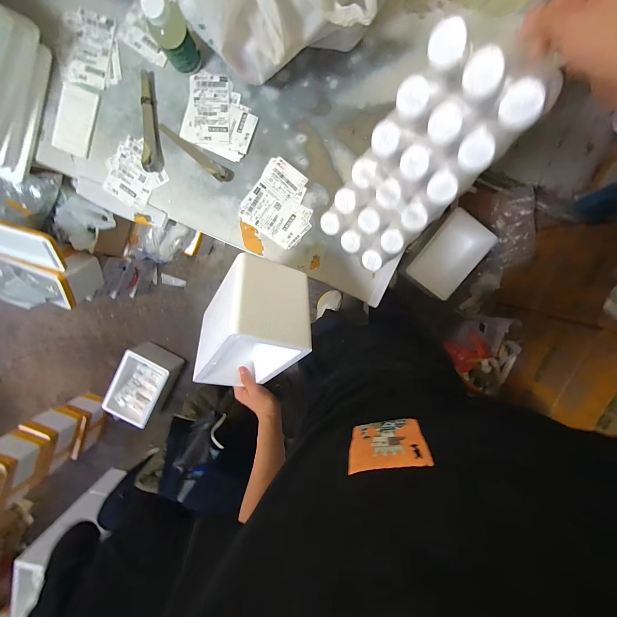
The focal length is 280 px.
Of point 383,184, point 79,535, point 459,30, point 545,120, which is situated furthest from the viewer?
point 545,120

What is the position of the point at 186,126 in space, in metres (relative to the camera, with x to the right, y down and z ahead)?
(-0.257, -0.382, 0.583)

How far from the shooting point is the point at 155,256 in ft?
3.78

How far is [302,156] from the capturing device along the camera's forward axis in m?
0.60

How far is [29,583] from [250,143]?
181.0cm

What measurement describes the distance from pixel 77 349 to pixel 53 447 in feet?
1.70

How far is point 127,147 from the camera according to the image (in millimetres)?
603

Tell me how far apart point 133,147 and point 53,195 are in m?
0.58

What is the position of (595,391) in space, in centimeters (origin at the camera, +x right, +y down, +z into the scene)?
(81.6, 23.6, 78.9)

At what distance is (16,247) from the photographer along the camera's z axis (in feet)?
2.88

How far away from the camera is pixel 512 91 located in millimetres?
286

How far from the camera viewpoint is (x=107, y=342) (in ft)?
5.16

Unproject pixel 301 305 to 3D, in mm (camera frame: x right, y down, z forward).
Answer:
(-10, -5, 442)

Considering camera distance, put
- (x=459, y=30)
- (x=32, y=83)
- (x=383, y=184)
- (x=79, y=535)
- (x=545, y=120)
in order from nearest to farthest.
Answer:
(x=459, y=30), (x=383, y=184), (x=32, y=83), (x=79, y=535), (x=545, y=120)

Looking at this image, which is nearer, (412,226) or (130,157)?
(412,226)

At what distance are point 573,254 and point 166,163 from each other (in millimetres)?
1394

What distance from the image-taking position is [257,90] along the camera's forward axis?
57.5cm

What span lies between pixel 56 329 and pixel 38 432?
0.55 m

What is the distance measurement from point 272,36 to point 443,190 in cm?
35.6

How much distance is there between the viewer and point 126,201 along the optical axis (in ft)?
2.04

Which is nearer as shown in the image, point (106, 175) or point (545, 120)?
point (106, 175)

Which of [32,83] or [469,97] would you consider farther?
[32,83]

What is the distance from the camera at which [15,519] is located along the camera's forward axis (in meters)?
1.49
